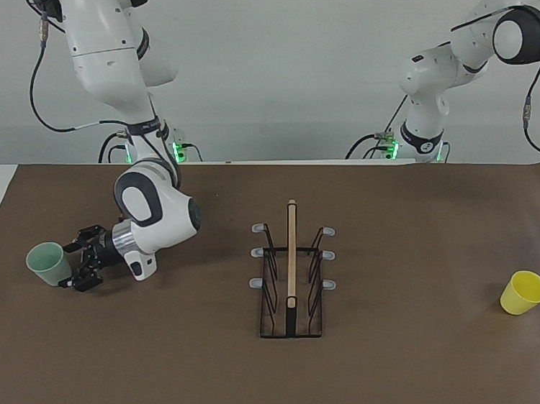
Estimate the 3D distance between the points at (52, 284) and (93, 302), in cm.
10.1
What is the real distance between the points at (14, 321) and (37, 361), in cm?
11.7
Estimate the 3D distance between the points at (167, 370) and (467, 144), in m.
1.74
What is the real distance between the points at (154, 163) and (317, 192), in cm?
45.2
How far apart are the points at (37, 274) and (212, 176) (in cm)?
49.0
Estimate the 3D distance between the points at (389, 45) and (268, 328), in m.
1.22
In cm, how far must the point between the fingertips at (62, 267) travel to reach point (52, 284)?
4.3
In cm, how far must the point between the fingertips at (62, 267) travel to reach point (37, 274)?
5.9
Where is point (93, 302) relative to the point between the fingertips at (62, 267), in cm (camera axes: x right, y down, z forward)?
7.0, 7.7, -0.2
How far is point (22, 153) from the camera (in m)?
1.96
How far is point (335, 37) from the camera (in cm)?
160.4
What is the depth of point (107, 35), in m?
0.74
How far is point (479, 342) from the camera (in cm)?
94.0
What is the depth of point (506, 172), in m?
1.24
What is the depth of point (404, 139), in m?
1.34
